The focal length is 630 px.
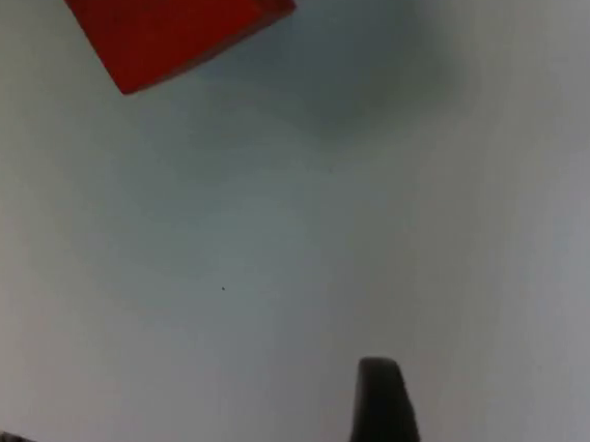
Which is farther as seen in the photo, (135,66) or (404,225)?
(404,225)

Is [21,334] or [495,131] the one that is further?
[21,334]

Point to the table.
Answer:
(298, 237)

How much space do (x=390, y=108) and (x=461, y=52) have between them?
2.9cm

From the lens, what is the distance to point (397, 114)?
0.733 ft

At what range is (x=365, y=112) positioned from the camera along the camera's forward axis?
0.740 ft

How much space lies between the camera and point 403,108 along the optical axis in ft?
0.729

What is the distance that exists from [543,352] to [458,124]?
94 millimetres

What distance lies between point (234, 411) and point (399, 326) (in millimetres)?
91

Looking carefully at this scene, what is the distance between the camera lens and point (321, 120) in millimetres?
230

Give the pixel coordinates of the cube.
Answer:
(168, 15)

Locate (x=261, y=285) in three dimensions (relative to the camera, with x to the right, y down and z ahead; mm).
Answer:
(-14, 27, 261)

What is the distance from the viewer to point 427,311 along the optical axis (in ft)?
0.807

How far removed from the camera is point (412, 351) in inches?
10.04

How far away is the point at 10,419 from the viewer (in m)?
0.327

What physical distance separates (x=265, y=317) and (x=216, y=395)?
5.2 centimetres

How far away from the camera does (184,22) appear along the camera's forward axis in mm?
177

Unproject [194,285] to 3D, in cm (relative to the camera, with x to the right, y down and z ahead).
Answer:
(-4.3, 2.8, 27.0)
